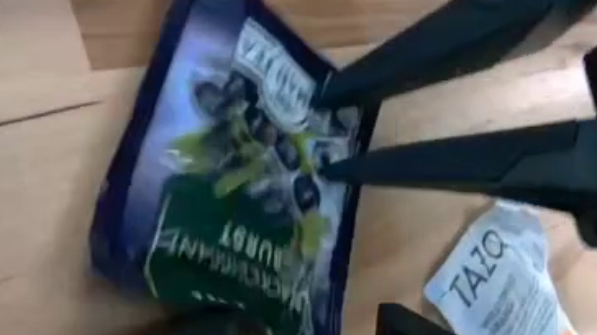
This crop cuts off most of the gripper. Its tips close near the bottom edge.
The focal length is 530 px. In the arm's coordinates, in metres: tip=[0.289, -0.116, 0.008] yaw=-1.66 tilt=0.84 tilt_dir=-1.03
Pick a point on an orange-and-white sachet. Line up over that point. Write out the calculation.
Orange-and-white sachet: at (502, 289)
Where the gripper would land: (293, 327)
Offset right in the image ~ 0.084 m
Offset up in the image ~ 0.007 m
Image right, in the arm's axes = (cos(yaw), sin(yaw)) = (cos(-1.66), sin(-1.66)) = (-0.089, -0.996)
Image up, in the arm's axes = (-sin(yaw), cos(yaw)) = (0.996, -0.089)
Move = offset right * image right + offset up * image up = 0.084 * (-0.089, -0.996) + 0.007 * (0.996, -0.089) = (-0.001, -0.084) m
New position = tip + move = (0.289, -0.116) + (-0.001, -0.084) = (0.288, -0.200) m
Distance to move = sqrt((-0.001)**2 + (-0.084)**2) = 0.084 m
Lined up already (within 0.02 m)? 0.084 >= 0.02, so no
